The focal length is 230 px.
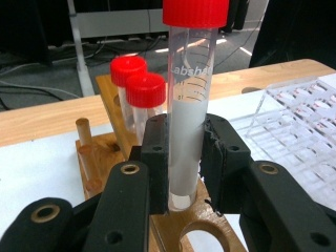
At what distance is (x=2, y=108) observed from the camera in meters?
1.249

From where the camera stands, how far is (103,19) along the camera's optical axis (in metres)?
1.440

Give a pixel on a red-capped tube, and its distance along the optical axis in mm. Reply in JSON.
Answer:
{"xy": [189, 99], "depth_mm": 75}

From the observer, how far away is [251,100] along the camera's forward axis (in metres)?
0.354

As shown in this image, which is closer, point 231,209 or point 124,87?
point 231,209

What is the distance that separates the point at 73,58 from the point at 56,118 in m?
1.637

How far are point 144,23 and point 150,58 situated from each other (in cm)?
31.9

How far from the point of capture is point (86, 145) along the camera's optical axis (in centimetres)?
16.2

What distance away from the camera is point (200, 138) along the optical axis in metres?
0.086

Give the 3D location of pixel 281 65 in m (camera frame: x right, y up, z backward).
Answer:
(0.251, 0.133, -0.505)

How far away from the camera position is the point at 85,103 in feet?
1.138

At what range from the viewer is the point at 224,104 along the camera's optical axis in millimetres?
340

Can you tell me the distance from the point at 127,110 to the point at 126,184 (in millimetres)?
85

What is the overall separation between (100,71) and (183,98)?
65.42 inches

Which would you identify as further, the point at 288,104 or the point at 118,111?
the point at 288,104

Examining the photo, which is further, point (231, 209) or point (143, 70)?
point (143, 70)

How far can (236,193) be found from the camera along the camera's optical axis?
3.02 inches

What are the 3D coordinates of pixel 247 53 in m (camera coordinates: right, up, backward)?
(0.715, 0.660, -2.070)
